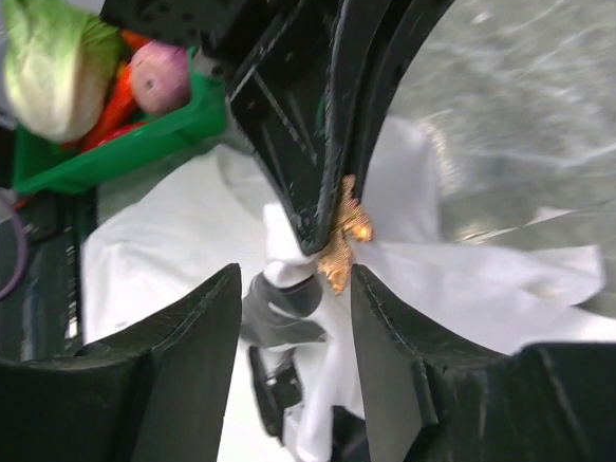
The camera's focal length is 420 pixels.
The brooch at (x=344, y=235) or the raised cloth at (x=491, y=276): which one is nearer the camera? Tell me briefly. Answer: the brooch
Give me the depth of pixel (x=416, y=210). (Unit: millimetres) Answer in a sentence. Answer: The depth is 322 mm.
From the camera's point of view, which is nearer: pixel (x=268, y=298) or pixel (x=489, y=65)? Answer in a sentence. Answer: Pixel (x=268, y=298) is the nearer one.
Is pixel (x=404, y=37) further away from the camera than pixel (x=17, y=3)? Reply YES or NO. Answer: NO
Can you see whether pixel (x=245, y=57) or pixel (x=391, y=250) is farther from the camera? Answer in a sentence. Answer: Pixel (x=391, y=250) is deeper.
